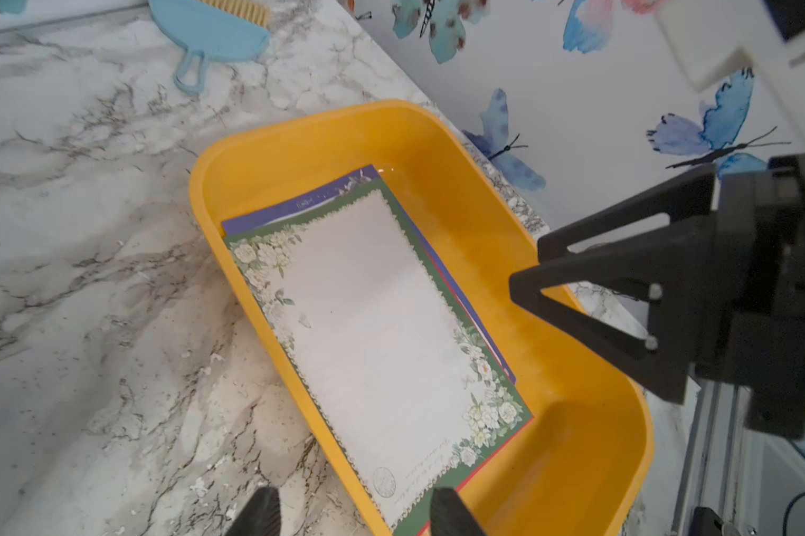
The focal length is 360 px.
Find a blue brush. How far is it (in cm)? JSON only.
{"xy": [215, 22], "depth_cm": 37.0}
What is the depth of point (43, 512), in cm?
19.5
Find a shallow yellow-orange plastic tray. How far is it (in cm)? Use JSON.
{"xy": [549, 497], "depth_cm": 27.7}
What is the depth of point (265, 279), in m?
0.283
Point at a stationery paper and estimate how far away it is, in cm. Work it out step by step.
Pixel: (405, 376)
Opposite edges: (305, 210), (467, 479)
Span in the image = √((467 − 305)² + (479 − 210)²) = 314 px
True span ≈ 25.2 cm
Distance from the camera = focal length × true span / span in the image = 360 × 25.2 / 314 = 28.9 cm
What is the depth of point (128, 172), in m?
0.285
